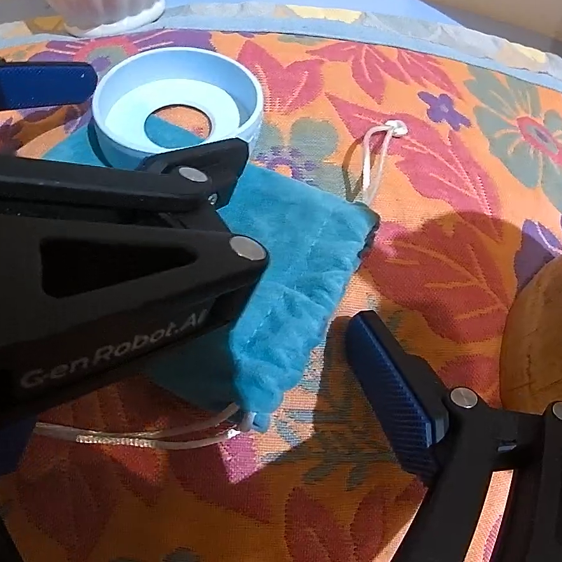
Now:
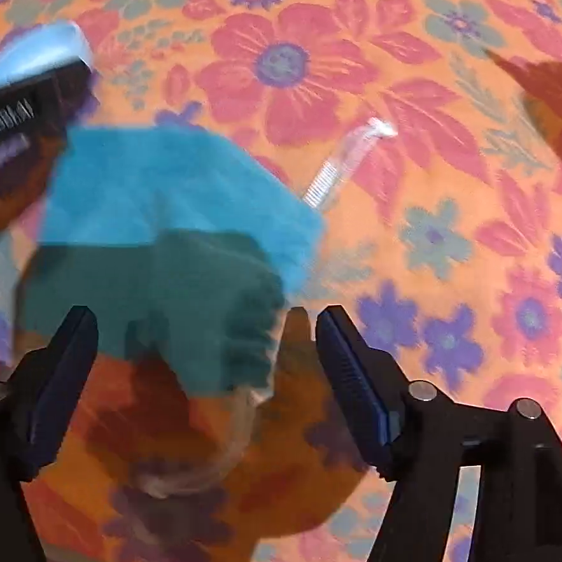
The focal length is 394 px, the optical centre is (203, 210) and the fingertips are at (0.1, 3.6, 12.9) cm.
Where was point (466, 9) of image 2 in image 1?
[301, 138]
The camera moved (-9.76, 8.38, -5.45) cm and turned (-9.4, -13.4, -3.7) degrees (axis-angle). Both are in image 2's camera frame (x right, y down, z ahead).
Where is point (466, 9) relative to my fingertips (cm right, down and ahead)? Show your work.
Same point in image 1: (301, 138)
Lens distortion: too large to triangulate
Depth ≈ 19.4 cm
Right of the camera ≈ 17.7 cm
Down from the camera ≈ -13.5 cm
From the fingertips = (right, down, depth) - fingertips = (17.7, -13.5, 19.4) - (0.1, 3.6, 12.9) = (17.6, -17.1, 6.5) cm
Is that point where the fingertips would close? no
